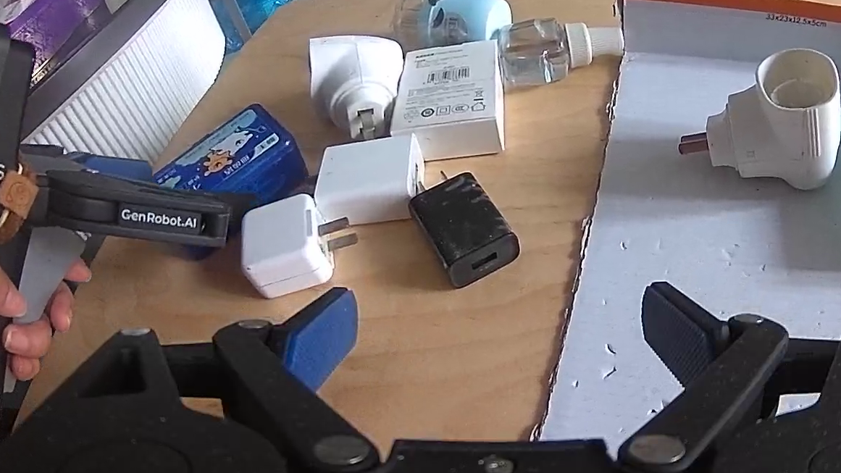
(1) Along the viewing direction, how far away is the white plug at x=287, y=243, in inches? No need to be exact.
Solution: 9 in.
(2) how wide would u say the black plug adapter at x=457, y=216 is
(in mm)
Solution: 32 mm.
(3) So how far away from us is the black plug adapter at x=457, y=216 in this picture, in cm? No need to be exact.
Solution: 23 cm.
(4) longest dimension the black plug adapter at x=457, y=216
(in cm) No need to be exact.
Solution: 5 cm.
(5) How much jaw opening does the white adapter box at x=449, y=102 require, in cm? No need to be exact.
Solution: 6 cm.
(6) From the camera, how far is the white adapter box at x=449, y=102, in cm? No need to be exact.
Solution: 28 cm.
